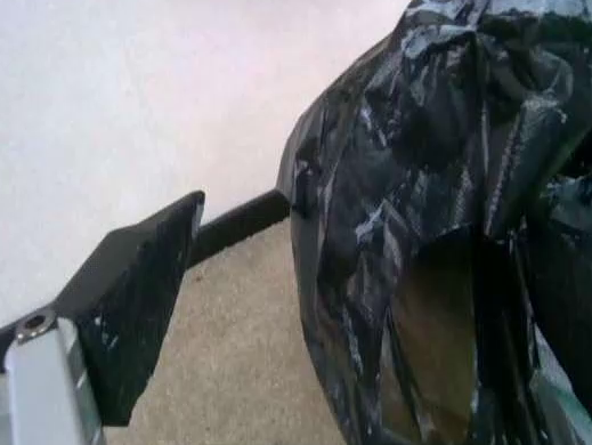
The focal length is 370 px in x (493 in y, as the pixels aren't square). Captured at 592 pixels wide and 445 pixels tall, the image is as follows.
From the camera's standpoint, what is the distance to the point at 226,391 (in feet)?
1.63

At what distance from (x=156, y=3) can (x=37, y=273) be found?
1.112 feet

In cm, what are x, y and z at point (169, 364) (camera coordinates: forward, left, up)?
(53.7, 17.8, -15.1)

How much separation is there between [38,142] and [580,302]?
0.58 meters

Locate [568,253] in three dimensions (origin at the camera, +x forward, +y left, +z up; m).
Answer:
(0.086, -0.067, -0.006)

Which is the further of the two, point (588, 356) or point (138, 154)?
point (138, 154)

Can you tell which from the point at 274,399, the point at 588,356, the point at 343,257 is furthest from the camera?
the point at 274,399

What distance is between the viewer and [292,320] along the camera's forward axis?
54.9cm

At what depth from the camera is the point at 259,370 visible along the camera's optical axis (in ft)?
1.67

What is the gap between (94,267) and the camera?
0.290 ft

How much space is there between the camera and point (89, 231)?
56.0cm

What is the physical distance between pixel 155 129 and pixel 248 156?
14.6 centimetres

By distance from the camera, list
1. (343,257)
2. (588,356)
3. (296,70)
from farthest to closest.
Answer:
(296,70) → (343,257) → (588,356)

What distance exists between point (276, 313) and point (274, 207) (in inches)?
6.49

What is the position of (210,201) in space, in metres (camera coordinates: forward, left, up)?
(0.622, 0.141, 0.027)

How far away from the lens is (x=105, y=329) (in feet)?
0.26

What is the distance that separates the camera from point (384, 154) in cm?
11.5

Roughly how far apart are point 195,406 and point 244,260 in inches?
8.06

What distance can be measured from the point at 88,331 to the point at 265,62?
52.8cm

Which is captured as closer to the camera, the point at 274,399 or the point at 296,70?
the point at 274,399

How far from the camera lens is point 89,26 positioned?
1.511 feet

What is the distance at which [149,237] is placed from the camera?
98mm
